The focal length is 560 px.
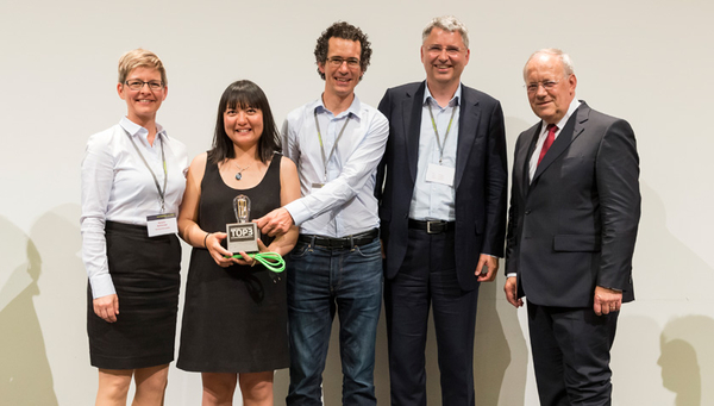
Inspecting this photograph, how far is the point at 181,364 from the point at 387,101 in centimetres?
144

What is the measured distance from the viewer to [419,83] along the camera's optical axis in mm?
2613

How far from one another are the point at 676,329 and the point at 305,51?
253cm

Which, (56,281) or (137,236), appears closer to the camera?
(137,236)

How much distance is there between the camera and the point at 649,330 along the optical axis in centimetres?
309

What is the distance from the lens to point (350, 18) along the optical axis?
3055mm

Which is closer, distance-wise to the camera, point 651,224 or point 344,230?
point 344,230

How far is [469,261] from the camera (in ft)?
8.20

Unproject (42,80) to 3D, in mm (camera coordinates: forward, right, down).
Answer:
(3039, -1702, -663)

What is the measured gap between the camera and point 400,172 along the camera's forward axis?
2.53 m

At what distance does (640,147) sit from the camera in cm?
304

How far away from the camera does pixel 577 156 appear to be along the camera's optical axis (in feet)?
6.98

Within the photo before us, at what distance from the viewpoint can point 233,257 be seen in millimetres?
2020

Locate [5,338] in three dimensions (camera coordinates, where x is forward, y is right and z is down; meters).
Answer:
(3.08, -1.93, 0.74)

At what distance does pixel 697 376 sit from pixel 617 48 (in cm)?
184

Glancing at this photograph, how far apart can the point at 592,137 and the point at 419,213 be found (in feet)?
2.57

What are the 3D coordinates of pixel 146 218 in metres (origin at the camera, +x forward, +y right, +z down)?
(2.12, -0.79, 0.06)

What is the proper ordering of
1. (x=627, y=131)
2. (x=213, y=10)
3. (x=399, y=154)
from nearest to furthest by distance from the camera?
1. (x=627, y=131)
2. (x=399, y=154)
3. (x=213, y=10)

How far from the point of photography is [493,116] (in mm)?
2547

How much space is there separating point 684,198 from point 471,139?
1.40 m

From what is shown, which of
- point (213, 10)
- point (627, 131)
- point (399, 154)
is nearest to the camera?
point (627, 131)

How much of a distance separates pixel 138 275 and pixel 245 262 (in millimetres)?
422
